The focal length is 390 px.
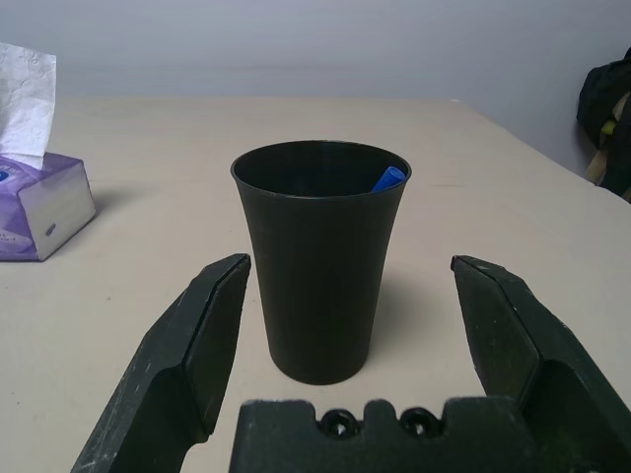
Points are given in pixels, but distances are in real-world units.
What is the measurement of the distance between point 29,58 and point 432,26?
1154 millimetres

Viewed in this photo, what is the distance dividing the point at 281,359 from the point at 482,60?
1.33 meters

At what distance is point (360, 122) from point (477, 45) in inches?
27.50

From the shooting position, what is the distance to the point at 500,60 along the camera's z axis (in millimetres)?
1246

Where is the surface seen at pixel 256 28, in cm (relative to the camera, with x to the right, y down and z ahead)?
(-16.3, -62.3, 115.9)

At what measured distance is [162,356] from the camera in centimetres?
7.7

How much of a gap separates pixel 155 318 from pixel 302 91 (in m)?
1.12

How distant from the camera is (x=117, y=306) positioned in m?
0.27

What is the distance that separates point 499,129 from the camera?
0.76 m

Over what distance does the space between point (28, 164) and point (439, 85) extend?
123.0 centimetres

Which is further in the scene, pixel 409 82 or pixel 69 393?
pixel 409 82

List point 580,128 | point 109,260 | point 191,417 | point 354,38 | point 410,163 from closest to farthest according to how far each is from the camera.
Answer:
point 191,417 < point 109,260 < point 410,163 < point 354,38 < point 580,128

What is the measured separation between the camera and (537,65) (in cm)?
126.4

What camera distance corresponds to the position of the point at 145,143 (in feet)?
2.10

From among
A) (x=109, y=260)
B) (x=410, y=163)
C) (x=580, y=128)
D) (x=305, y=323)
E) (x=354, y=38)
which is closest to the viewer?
(x=305, y=323)

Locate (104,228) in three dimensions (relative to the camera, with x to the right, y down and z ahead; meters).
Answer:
(-0.202, -0.007, 0.376)

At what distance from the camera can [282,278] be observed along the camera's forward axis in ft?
0.60

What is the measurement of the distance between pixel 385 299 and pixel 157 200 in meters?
0.29

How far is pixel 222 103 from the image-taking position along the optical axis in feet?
3.18

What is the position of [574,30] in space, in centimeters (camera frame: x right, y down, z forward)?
(82.9, -64.6, 121.1)

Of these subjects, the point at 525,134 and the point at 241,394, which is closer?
the point at 241,394

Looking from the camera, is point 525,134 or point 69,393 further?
point 525,134

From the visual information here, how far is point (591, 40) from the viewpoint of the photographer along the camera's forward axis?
1231 millimetres
